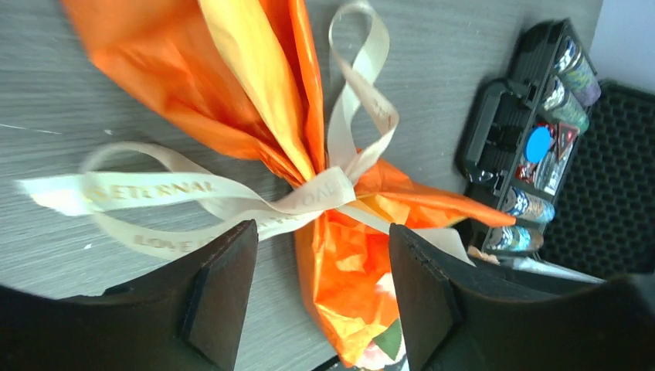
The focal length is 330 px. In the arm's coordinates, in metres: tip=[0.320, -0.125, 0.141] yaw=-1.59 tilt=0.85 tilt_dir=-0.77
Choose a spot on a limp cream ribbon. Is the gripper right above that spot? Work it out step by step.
Limp cream ribbon: pixel (85, 193)
Going straight down, the gripper lands at: (236, 182)
Error right in the image ~ -0.080 m
Error up in the image ~ -0.001 m
Image right, in the arm's axes = (cos(yaw), sin(yaw)) = (cos(-1.59), sin(-1.59)) = (-0.019, -1.000)
Image up, in the arm's axes = (-sin(yaw), cos(yaw)) = (1.000, -0.019)
Move = error right * image right + error up * image up = -0.080 * (-0.019, -1.000) + (-0.001) * (1.000, -0.019) = (0.001, 0.080) m
New position = tip + move = (0.320, -0.125) + (0.001, 0.080) = (0.321, -0.045) m
Length of the move = sqrt(0.001**2 + 0.080**2) = 0.080 m
Lined up (within 0.02 m)? 0.080 >= 0.02, so no
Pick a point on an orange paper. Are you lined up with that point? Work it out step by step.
Orange paper: pixel (167, 36)
Going straight down, the gripper lands at: (236, 182)
Error right in the image ~ -0.028 m
Error up in the image ~ 0.087 m
Image right, in the arm's axes = (cos(yaw), sin(yaw)) = (cos(-1.59), sin(-1.59)) = (-0.019, -1.000)
Image up, in the arm's axes = (-sin(yaw), cos(yaw)) = (1.000, -0.019)
Move = error right * image right + error up * image up = -0.028 * (-0.019, -1.000) + 0.087 * (1.000, -0.019) = (0.088, 0.026) m
New position = tip + move = (0.320, -0.125) + (0.088, 0.026) = (0.408, -0.099) m
Length of the move = sqrt(0.088**2 + 0.026**2) = 0.092 m
Lined up (within 0.02 m)? 0.092 >= 0.02, so no
